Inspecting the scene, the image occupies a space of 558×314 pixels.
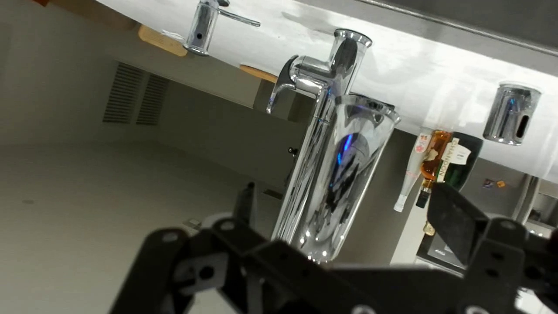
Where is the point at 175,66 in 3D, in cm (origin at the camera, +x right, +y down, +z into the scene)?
(-187.9, -163.1, 570.7)

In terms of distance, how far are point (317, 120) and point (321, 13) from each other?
0.127m

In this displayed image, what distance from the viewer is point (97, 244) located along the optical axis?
3.181 metres

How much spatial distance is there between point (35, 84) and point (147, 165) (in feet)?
6.932

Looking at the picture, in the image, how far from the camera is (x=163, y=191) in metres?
5.141

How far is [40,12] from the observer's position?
14.409 feet

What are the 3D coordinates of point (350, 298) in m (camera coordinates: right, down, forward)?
(0.016, 0.032, 0.073)

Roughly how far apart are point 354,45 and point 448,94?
0.805 ft

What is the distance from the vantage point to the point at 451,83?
47.6 cm

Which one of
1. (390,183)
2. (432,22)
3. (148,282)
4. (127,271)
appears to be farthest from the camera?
(390,183)

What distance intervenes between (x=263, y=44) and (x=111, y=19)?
15.793 ft

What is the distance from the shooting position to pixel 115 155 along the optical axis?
5.940 meters

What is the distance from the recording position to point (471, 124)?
784mm

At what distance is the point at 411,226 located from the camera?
10.821 ft

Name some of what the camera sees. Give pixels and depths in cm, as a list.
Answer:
- spout [304,168]: 41.5 cm

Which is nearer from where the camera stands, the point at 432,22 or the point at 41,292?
the point at 432,22

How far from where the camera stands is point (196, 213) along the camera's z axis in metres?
4.735
